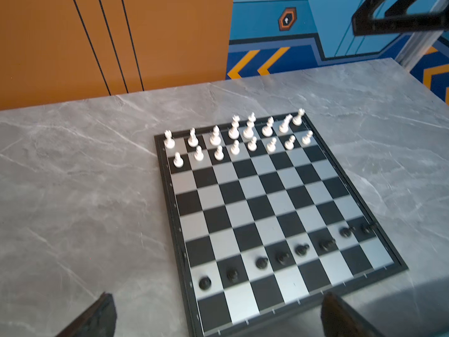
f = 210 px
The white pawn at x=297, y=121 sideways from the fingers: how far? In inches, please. 6.4 to the right
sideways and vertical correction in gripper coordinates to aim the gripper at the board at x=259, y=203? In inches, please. 2.6 to the right and 3.4 down
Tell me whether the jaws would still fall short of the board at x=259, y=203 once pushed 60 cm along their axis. no
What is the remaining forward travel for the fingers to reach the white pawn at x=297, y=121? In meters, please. 0.373
